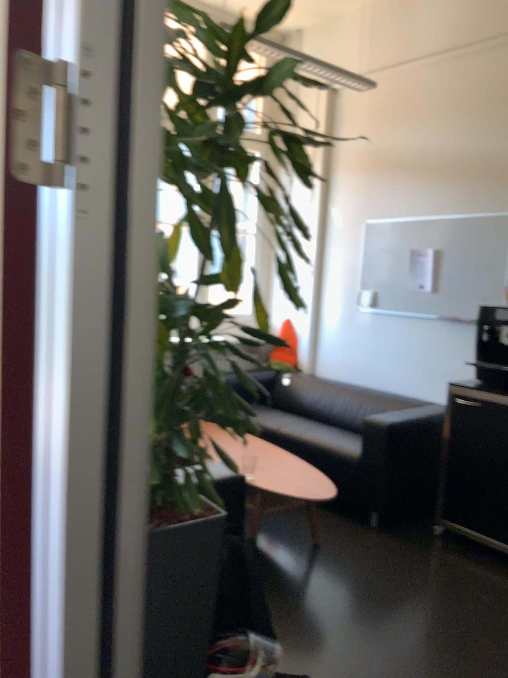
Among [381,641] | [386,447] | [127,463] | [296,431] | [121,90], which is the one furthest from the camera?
[296,431]

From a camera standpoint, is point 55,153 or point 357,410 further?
point 357,410

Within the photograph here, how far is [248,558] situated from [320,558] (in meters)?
0.99

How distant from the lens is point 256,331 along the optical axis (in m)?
1.58

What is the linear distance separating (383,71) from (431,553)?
11.0 ft

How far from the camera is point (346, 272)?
15.2ft

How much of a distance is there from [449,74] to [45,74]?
3931 mm

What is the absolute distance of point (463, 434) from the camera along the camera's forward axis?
10.5 ft

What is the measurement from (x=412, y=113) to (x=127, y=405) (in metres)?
4.03

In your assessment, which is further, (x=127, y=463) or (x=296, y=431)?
(x=296, y=431)

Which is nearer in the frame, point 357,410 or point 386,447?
point 386,447

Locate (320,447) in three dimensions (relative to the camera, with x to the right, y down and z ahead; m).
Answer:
(0.41, 0.69, 3.57)

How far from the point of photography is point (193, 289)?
1748 mm

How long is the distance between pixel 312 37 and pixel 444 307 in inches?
98.7

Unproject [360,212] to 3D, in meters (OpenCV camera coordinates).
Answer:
(0.82, -0.98, 4.49)

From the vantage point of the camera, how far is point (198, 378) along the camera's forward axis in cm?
145

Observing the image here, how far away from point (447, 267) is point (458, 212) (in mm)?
372

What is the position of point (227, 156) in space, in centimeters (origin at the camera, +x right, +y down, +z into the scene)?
(-7, -45, 142)

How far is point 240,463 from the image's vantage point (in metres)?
2.90

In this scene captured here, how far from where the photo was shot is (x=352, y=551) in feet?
10.1

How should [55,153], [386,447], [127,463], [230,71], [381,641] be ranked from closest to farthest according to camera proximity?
[55,153] → [127,463] → [230,71] → [381,641] → [386,447]

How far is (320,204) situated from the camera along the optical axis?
473 centimetres

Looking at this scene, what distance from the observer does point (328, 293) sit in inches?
190
